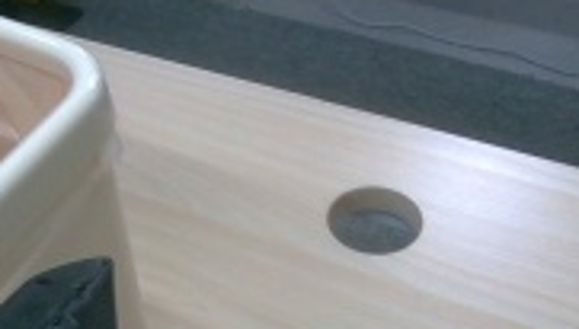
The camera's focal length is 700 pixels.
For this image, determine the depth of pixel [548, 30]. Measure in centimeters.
169.7 centimeters
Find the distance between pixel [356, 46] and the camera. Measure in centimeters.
165.7 centimeters
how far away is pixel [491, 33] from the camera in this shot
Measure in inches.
66.6 inches
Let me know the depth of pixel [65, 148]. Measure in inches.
7.6 inches
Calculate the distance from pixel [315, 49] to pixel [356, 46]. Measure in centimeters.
9.8 centimeters
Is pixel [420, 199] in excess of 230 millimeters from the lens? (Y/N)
Y
